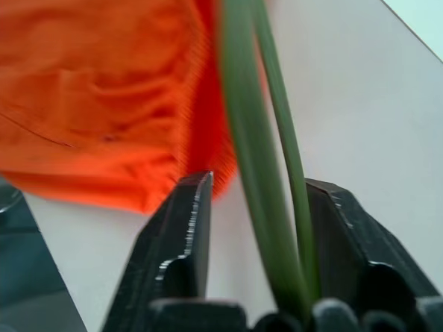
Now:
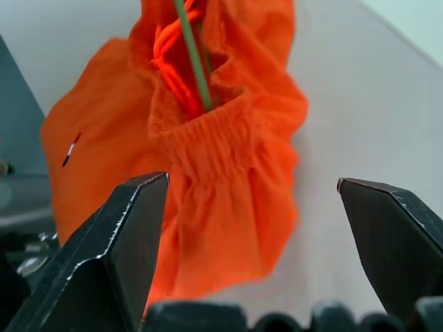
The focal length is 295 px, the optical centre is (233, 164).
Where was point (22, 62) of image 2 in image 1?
out of view
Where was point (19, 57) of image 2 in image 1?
out of view
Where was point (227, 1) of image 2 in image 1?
out of view
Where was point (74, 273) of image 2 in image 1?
on the gripper
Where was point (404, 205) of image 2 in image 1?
on the gripper
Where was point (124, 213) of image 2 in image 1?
on the gripper
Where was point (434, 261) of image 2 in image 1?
on the gripper
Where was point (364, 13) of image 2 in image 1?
out of view
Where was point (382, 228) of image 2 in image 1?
on the gripper
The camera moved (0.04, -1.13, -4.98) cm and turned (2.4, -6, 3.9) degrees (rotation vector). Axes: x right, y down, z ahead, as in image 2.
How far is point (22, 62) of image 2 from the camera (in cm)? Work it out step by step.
Same point in image 1: out of view, so can't triangulate
Depth by eye ≈ 34.4 cm
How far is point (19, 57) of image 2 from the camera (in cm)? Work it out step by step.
Same point in image 1: out of view, so can't triangulate
Depth by eye ≈ 34.7 cm
